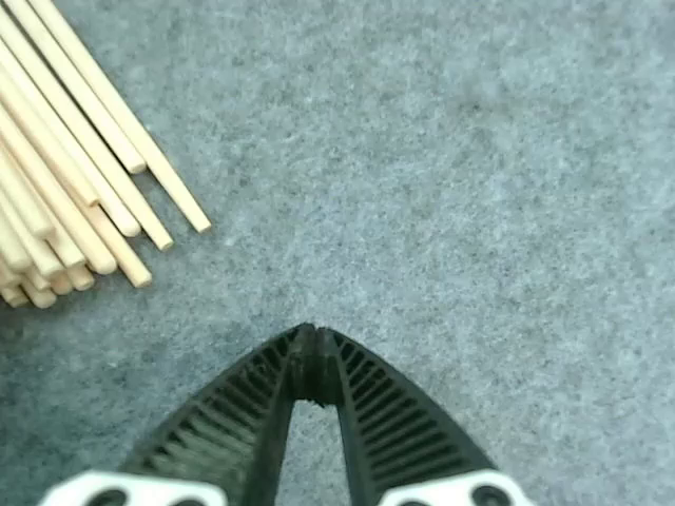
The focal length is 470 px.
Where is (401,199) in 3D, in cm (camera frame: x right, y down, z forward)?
(1.6, -1.6, 14.3)

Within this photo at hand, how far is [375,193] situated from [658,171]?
0.086m

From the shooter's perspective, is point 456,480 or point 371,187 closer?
point 456,480

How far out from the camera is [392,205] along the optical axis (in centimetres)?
14.3

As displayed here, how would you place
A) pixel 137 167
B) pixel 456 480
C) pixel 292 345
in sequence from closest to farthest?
pixel 456 480
pixel 292 345
pixel 137 167

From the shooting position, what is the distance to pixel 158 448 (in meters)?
0.085

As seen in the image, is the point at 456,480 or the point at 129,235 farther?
the point at 129,235

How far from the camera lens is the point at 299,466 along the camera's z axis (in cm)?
13.4

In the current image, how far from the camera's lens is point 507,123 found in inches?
5.74

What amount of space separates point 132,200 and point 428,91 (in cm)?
9.4

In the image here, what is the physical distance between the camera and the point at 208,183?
143mm

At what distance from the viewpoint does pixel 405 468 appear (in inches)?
3.22

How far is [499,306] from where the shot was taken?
14.0 centimetres

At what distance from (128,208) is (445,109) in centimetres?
9.9

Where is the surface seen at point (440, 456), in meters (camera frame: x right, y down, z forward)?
(0.016, 0.036, 0.084)

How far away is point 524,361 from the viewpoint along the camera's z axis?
0.139 metres

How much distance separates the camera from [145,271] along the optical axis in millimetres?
136

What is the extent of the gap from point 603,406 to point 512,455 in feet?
0.100

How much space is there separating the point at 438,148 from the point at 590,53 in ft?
0.186

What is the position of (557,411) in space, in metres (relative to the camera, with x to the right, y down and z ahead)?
(0.060, 0.045, 0.137)

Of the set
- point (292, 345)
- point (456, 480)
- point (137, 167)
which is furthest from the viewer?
point (137, 167)

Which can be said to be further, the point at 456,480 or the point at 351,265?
the point at 351,265

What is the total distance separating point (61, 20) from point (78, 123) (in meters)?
0.033
